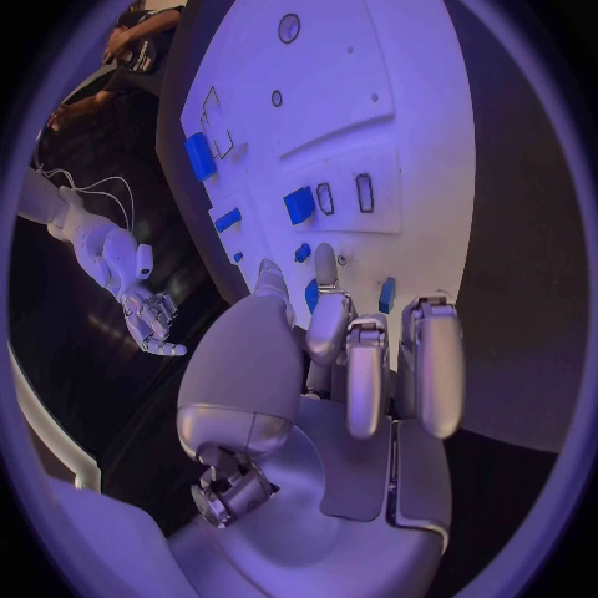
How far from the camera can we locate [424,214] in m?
0.099

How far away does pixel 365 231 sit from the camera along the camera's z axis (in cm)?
13.2

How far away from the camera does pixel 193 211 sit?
1.240 feet

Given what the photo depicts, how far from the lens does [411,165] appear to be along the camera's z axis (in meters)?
0.087

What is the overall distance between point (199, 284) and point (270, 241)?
113.1 cm

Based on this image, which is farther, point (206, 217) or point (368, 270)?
point (206, 217)

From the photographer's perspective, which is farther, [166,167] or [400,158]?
[166,167]

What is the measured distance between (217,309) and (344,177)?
50.51 inches

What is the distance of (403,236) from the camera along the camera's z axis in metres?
0.119

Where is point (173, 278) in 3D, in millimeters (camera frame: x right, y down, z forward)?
(-852, -116, 940)

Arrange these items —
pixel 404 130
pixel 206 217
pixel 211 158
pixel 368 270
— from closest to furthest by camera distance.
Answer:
pixel 404 130, pixel 368 270, pixel 211 158, pixel 206 217

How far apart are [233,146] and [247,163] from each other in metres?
0.030

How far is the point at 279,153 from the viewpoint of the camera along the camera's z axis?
0.455 feet

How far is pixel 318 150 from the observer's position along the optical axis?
12.3 cm

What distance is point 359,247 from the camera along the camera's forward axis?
0.152 m

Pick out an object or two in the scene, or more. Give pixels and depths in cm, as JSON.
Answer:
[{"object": "board", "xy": [349, 113], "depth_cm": 8.6}]

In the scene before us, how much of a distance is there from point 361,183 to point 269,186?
0.367 ft

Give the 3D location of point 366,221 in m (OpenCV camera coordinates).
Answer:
(0.053, -0.051, 0.127)
